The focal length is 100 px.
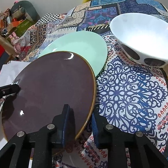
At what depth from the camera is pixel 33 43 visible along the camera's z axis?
0.751 m

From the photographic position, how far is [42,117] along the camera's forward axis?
13.2cm

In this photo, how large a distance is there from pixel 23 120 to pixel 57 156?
0.271 feet

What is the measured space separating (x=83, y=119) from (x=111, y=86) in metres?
0.060

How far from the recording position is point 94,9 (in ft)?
1.589

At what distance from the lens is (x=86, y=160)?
100 mm

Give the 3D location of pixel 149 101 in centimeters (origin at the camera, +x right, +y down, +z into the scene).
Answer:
(8.2, 2.1, 10.4)

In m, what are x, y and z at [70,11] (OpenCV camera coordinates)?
(-0.091, -0.554, 0.604)

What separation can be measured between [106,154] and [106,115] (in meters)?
0.052

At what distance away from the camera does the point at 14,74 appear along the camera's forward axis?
53.6 centimetres

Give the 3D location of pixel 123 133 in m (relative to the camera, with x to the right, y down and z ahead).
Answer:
(0.033, 0.041, 0.071)

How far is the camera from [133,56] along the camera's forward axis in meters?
0.130

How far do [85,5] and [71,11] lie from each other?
0.414 feet

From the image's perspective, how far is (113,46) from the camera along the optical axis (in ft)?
0.586

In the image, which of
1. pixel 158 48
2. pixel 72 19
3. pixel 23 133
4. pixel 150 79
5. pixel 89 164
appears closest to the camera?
pixel 23 133

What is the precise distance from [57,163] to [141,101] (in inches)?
5.57

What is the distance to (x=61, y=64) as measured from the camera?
166mm

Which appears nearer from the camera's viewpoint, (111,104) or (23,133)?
(23,133)

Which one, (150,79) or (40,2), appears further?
(40,2)

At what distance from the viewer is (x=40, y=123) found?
12.7 cm

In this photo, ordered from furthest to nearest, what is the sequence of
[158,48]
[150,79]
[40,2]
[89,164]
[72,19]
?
[40,2]
[72,19]
[158,48]
[150,79]
[89,164]

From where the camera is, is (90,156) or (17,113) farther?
(17,113)

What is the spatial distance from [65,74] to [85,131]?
0.089 meters
